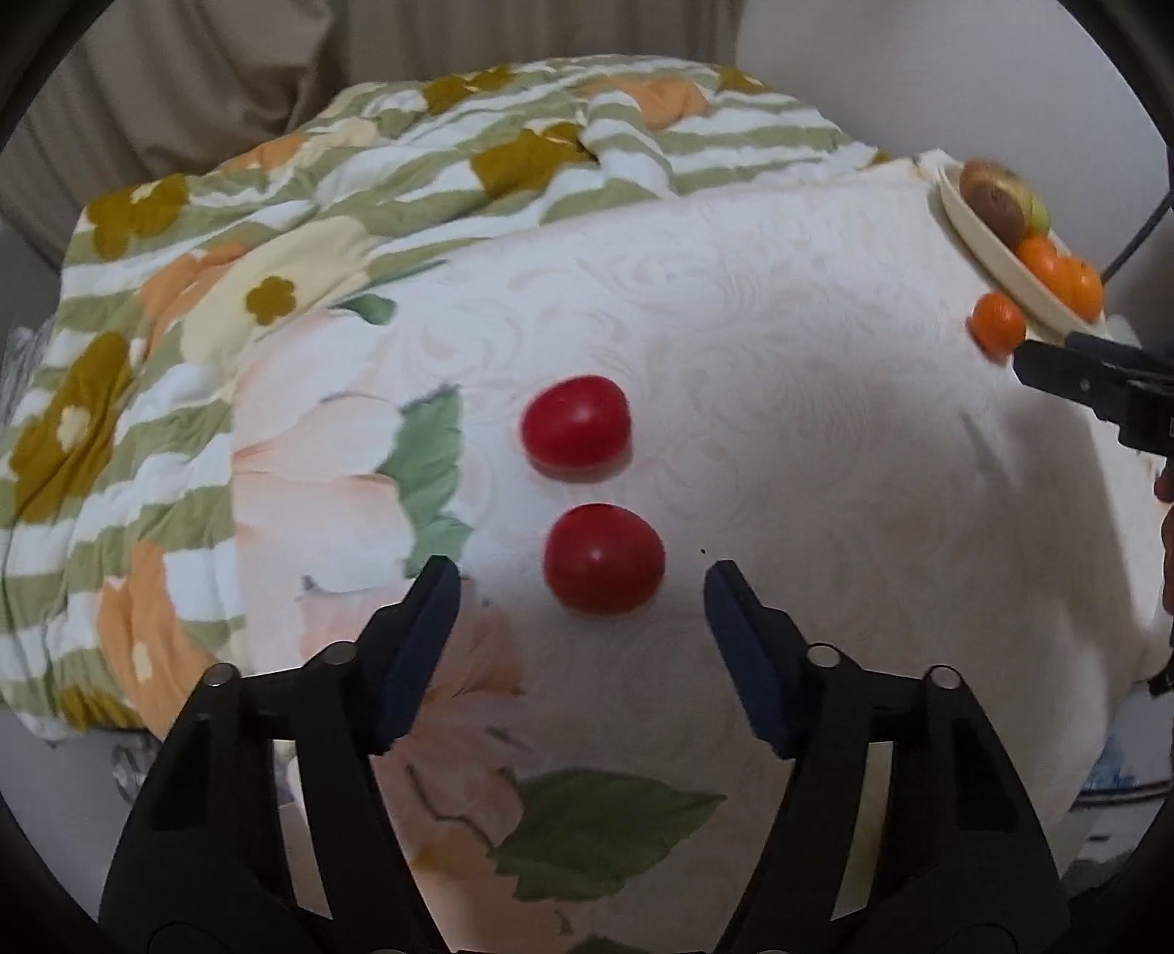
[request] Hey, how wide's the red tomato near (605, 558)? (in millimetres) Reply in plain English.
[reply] To grasp the red tomato near (605, 558), the gripper must open about 33 mm.
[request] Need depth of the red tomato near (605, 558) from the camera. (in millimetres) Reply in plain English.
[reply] Looking through the camera, the red tomato near (605, 558) is about 113 mm away.
